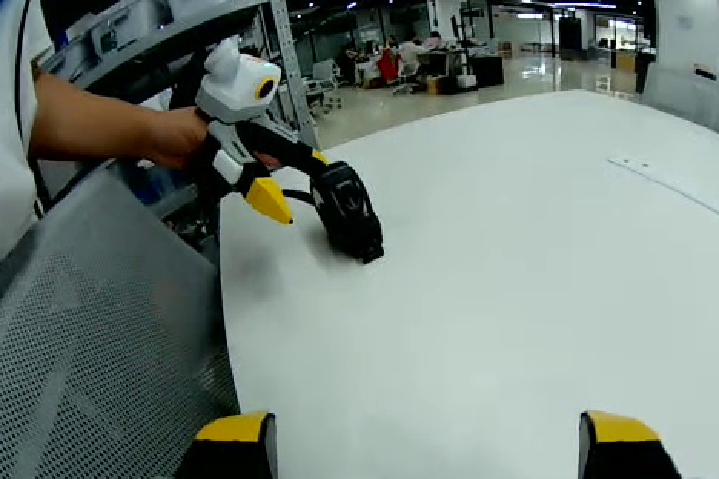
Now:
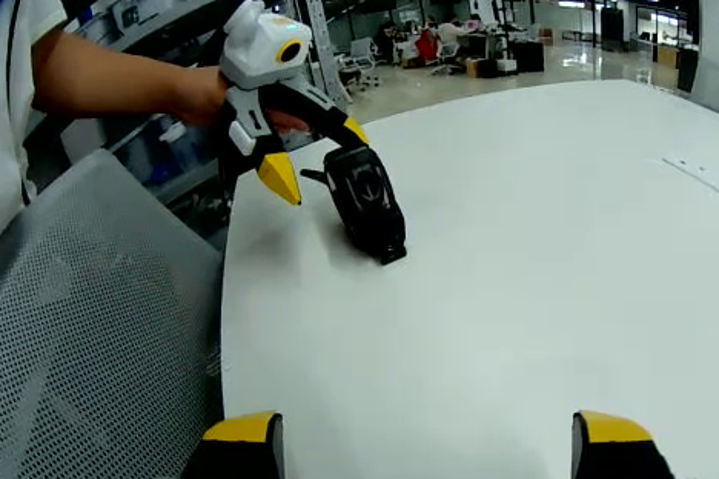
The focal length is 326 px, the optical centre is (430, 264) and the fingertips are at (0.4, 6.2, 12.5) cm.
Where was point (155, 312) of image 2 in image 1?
[162, 320]
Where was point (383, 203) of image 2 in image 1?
[363, 212]
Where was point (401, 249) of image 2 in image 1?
[379, 249]
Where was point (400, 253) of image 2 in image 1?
[378, 253]
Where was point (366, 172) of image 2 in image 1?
[348, 186]
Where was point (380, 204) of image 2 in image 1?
[360, 213]
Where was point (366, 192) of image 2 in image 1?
[349, 202]
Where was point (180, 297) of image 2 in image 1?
[183, 305]
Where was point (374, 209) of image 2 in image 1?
[355, 217]
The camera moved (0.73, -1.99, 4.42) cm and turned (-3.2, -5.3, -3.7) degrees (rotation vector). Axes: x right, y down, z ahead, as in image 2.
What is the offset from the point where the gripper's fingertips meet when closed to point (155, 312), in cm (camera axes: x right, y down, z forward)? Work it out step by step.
In image 1: (162, 320)
Lens distortion: too large to triangulate
Depth: about 19.4 cm
Right of the camera: about -22.5 cm
Down from the camera: about 4.0 cm
From the fingertips = (right, down, depth) - fingertips = (-22.5, 4.0, 19.4) - (0.4, 6.2, 12.5) = (-22.9, -2.2, 6.9) cm
Would the fingertips close on that exact spot? no
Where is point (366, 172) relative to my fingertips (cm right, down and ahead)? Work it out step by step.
In image 1: (348, 186)
Lens distortion: small
With the camera's turn undone = (348, 186) rotated by (3.2, 5.3, 3.7) degrees = (384, 164)
Disparity in x = 384 - 366 = 18 px
Pixels from centre = 384 - 430 = -46 px
Depth = (focal length * move right - pixels from centre * move ahead) / disparity = (326 * 0.73 - (-46) * 4.42) / 18 = (237.98 - (-203.32)) / 18 = 441.3 / 18 = 24.5 cm
Right of the camera: about -5.0 cm
Down from the camera: about -7.2 cm
From the fingertips = (right, down, depth) - fingertips = (-5.0, -7.2, 24.5) - (0.4, 6.2, 12.5) = (-5.4, -13.4, 12.0) cm
Would the fingertips close on that exact spot? no
